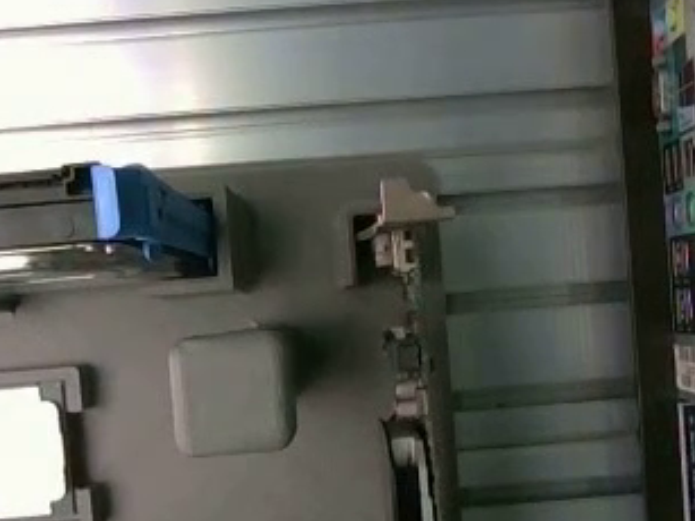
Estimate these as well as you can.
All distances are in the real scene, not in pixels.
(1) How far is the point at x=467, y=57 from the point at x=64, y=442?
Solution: Around 8.6 in
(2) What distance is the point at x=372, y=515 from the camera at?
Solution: Around 13.8 in
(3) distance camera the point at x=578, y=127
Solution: Around 14.2 in
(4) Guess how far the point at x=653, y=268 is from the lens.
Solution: Around 13.5 in
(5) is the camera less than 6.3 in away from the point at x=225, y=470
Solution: No
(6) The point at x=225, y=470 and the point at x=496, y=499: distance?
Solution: Around 4.4 in
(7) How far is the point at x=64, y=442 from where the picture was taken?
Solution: Around 13.4 in
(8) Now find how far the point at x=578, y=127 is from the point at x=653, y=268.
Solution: Around 2.5 in
